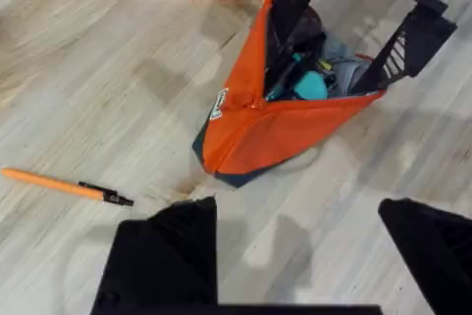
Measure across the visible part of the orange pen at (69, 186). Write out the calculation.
True size: about 14.5 cm
Endpoints: (1, 171), (132, 200)
Size in pixels = sqrt((132 - 1)^2 + (200 - 171)^2) = 134 px
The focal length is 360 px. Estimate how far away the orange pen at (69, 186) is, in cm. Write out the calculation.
Distance = focal length * true size / size in pixels = 360 * 14.5 / 134 = 39.0 cm
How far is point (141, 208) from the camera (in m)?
0.40
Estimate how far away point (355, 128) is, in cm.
45.7
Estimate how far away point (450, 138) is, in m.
0.47
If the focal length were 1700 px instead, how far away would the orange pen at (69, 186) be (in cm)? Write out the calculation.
Distance = focal length * true size / size in pixels = 1700 * 14.5 / 134 = 184.0 cm
